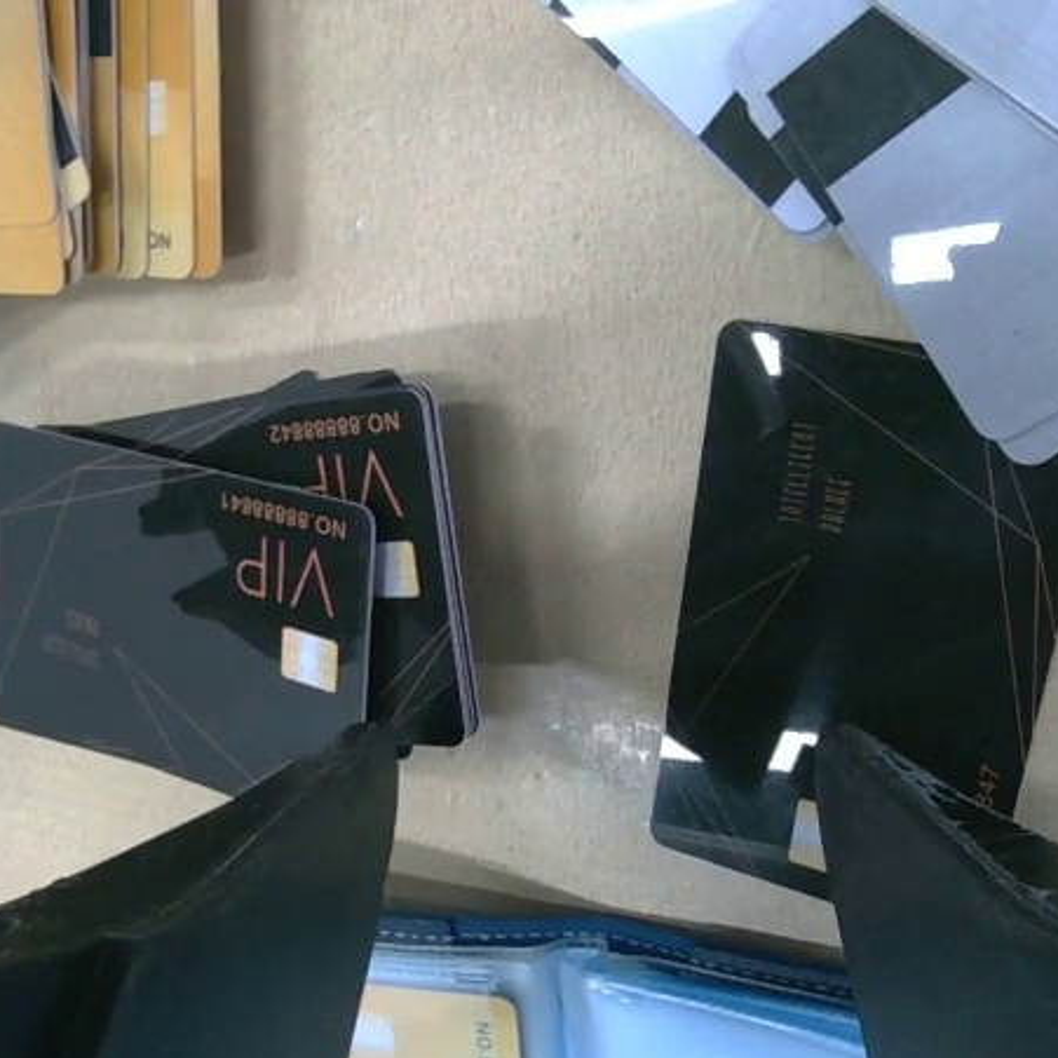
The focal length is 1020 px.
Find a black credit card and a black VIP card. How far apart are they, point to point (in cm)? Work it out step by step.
Black credit card: pixel (341, 446), depth ≈ 15.3 cm
Black VIP card: pixel (880, 538), depth ≈ 14.5 cm
Difference across the image ≈ 8.0 cm
Depth difference = 15.3 - 14.5 = 0.8 cm
Straight-line distance = sqrt(difference across the image^2 + depth difference^2) = sqrt(8.0^2 + 0.8^2) = 8.0 cm
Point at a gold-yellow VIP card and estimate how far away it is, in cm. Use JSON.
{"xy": [437, 1056], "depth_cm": 17.8}
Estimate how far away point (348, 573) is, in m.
0.15
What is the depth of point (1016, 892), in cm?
8.3
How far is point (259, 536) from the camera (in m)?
0.16
